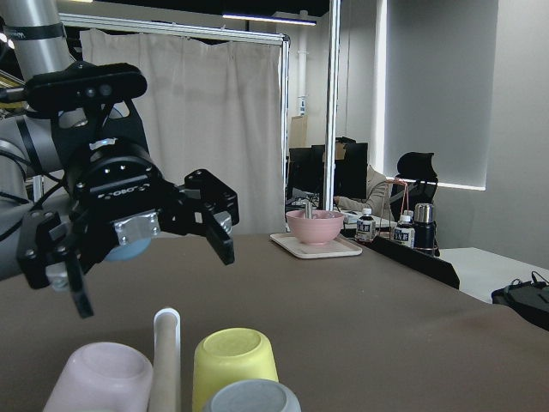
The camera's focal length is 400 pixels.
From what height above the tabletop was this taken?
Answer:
30.6 cm
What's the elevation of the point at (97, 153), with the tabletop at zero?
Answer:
30.2 cm
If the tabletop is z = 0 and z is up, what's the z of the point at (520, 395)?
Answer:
0.0 cm
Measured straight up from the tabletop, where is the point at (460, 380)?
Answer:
0.0 cm
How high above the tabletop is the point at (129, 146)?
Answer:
30.8 cm
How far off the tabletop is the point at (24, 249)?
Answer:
23.4 cm
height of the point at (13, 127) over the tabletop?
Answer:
32.7 cm
